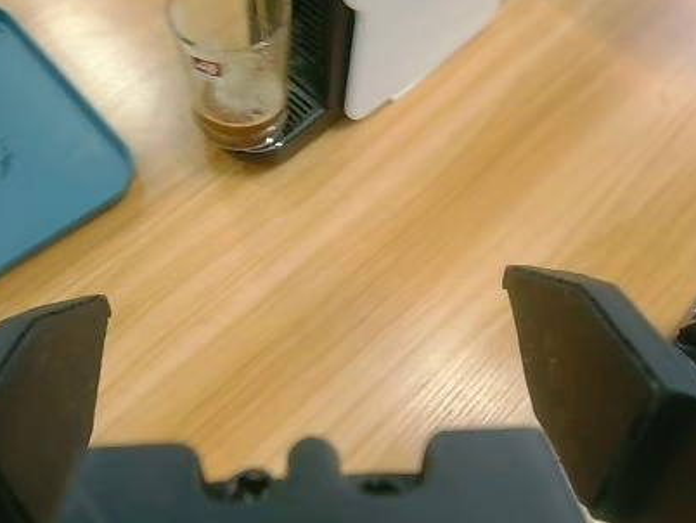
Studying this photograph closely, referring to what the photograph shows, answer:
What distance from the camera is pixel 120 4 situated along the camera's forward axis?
0.47 metres

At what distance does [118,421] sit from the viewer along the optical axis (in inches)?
11.75

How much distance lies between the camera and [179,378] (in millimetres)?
316

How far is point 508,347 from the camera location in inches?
13.89

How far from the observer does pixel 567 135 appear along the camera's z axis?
0.45 m

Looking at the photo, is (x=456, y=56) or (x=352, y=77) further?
(x=456, y=56)

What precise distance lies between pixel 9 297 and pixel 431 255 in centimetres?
29.4

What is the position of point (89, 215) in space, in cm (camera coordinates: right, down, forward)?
(-18.3, -3.3, 35.7)

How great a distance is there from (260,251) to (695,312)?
0.31 m

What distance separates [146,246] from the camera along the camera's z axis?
358 millimetres

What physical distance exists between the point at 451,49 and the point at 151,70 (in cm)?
24.7

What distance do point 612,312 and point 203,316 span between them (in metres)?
0.29

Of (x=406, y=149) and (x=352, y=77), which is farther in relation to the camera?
(x=406, y=149)

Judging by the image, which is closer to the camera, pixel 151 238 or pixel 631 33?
pixel 151 238

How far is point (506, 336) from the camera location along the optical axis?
1.168 ft

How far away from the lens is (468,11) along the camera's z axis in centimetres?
44.0

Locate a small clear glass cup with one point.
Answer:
(232,45)

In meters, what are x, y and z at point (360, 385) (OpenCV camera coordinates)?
(0.009, 0.080, 0.328)
